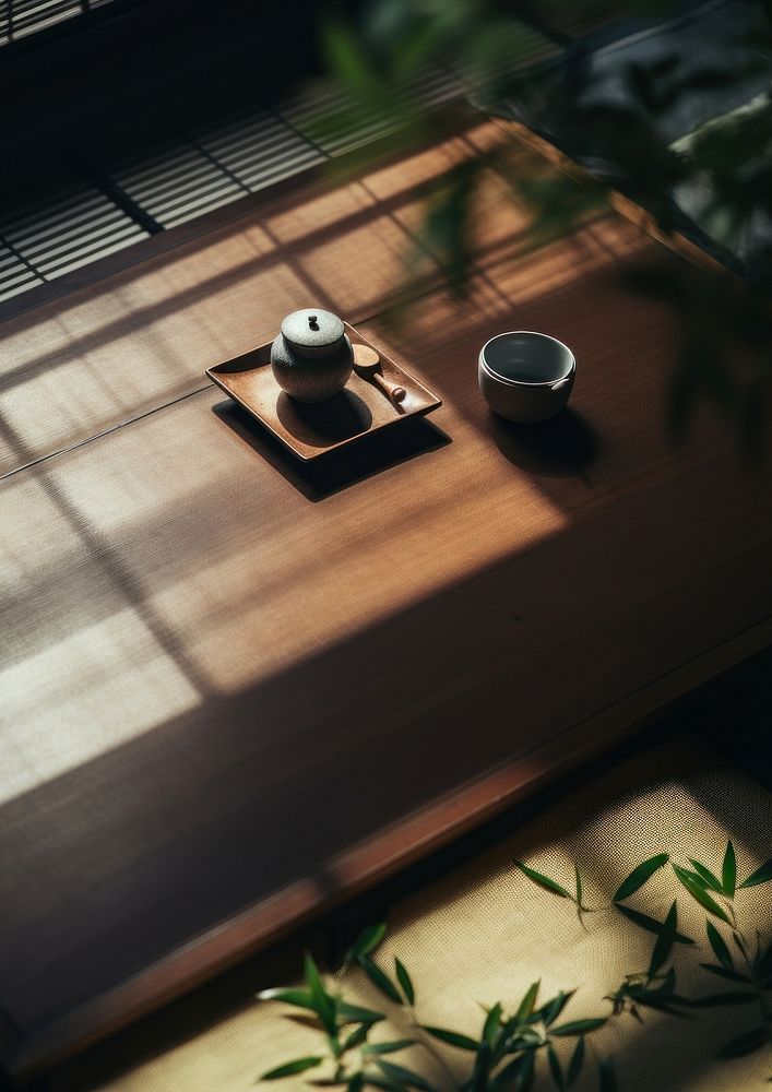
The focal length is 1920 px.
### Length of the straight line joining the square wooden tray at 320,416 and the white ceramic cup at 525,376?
0.20 m

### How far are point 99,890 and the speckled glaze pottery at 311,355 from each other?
0.53 m

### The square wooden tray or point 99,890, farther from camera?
the square wooden tray

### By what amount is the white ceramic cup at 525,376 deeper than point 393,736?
0.24 m

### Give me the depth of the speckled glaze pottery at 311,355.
1.76 m

